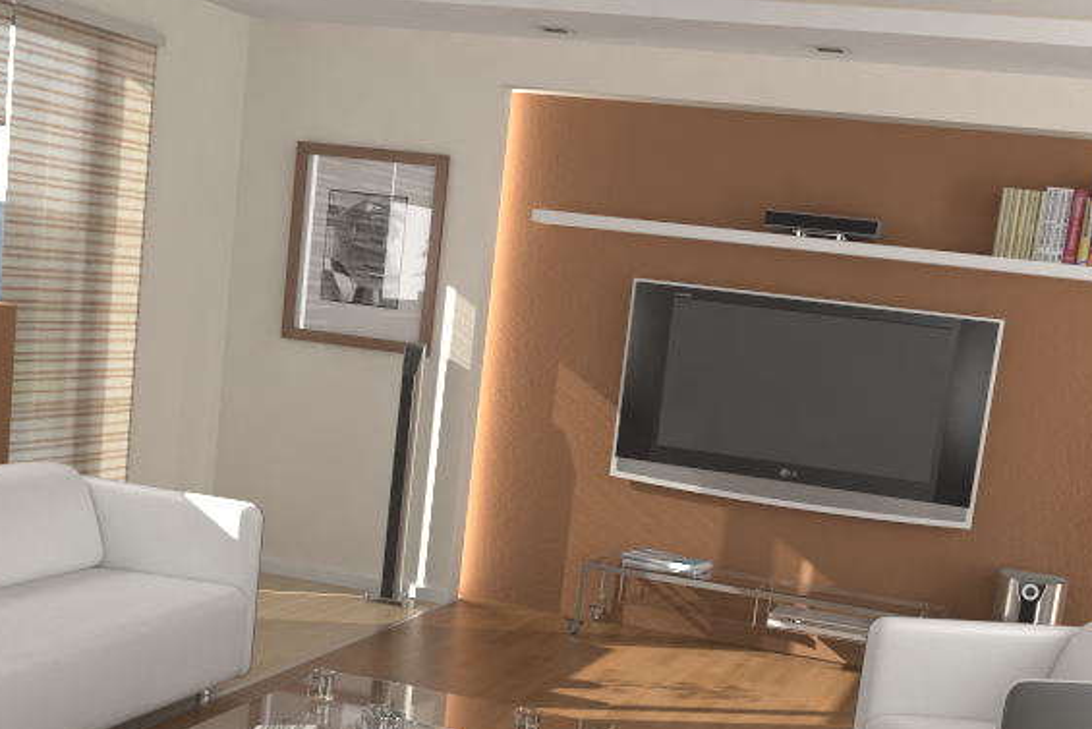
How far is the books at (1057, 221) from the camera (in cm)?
697.1
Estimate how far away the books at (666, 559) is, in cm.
751.6
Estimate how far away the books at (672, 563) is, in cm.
751.9
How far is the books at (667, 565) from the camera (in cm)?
752.1
